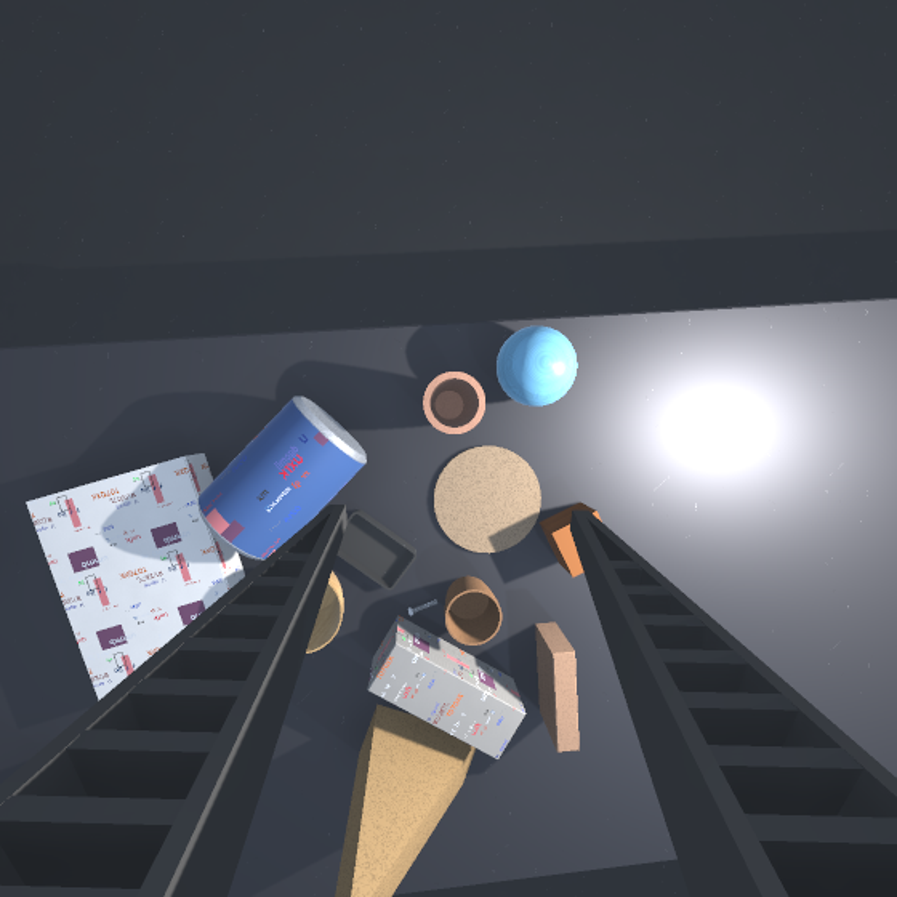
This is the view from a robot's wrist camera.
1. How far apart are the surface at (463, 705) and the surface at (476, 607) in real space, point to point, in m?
0.078
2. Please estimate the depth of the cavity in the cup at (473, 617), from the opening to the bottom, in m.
0.040
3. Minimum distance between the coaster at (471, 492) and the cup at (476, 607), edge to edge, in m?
0.022
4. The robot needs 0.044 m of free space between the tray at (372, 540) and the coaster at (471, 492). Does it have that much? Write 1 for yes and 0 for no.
0
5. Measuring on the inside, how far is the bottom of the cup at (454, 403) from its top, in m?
0.058
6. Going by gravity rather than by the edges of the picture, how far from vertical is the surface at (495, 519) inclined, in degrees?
90
